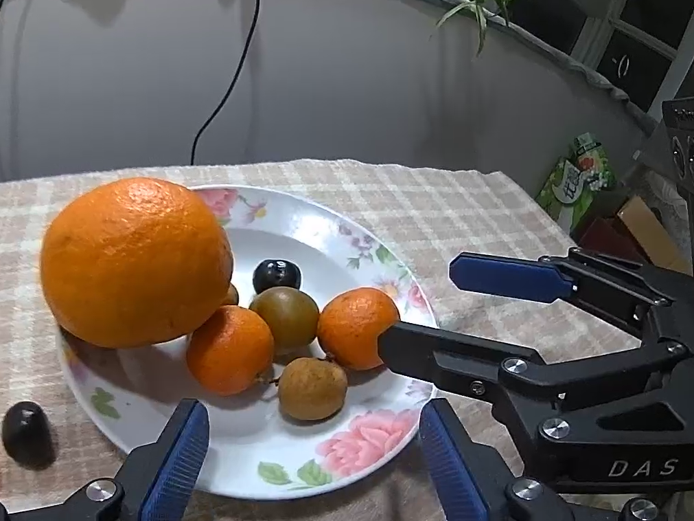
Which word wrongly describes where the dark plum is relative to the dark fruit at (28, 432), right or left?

left

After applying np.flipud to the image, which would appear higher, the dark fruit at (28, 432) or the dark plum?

the dark fruit

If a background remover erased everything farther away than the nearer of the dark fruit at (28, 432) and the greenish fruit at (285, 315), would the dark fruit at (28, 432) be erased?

no

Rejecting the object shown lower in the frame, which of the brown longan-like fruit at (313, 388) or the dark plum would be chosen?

the dark plum

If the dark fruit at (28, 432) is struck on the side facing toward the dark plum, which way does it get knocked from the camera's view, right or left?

left

